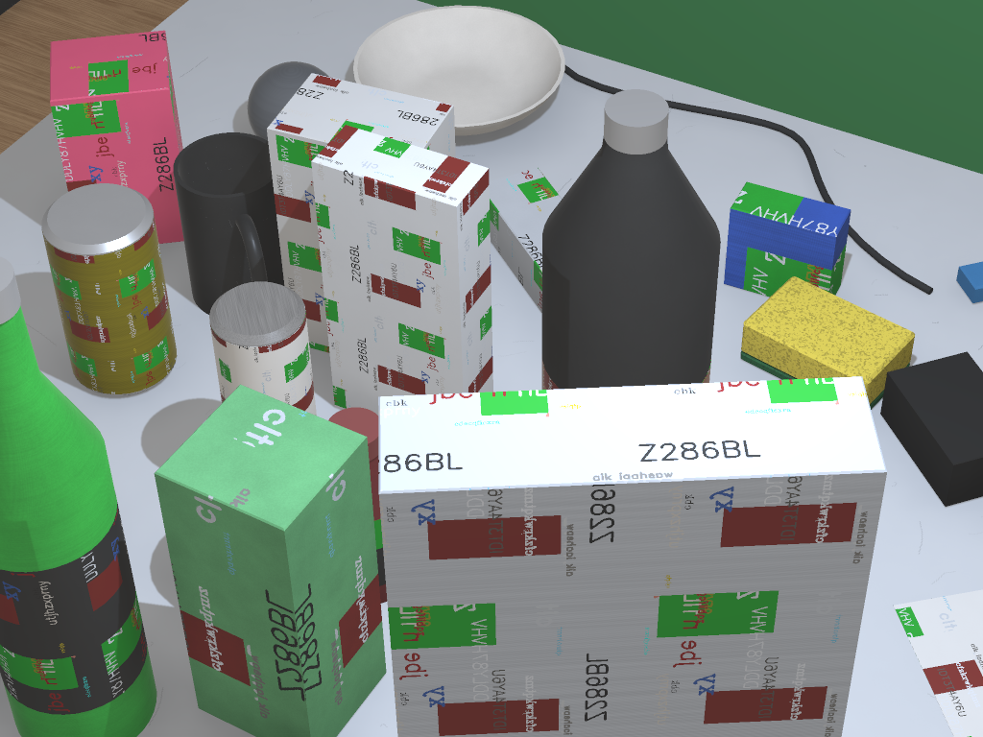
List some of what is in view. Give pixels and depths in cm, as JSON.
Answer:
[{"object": "can", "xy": [110, 288], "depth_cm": 118.4}, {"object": "mug", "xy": [227, 223], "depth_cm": 124.2}]

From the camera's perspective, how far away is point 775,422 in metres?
0.824

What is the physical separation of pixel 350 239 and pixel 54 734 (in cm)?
31.6

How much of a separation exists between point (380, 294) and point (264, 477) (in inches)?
9.15

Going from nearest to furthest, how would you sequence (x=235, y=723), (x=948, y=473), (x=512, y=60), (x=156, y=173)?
(x=235, y=723), (x=948, y=473), (x=156, y=173), (x=512, y=60)

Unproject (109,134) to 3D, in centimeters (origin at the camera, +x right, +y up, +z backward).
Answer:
(-24.6, 15.0, -128.9)

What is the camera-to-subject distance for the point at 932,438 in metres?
1.162

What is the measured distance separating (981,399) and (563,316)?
0.323 meters

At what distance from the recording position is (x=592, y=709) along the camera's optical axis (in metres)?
0.902

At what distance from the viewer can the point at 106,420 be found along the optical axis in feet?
4.043

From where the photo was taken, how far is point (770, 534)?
82.6 centimetres

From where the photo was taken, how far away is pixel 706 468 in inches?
31.72

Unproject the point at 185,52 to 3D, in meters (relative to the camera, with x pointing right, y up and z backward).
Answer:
(-0.233, 0.241, -1.523)

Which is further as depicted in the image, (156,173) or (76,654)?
(156,173)

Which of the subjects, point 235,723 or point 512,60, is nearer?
point 235,723

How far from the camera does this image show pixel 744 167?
4.619 ft

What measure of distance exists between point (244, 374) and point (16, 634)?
201 mm

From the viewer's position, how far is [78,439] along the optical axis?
93.0cm
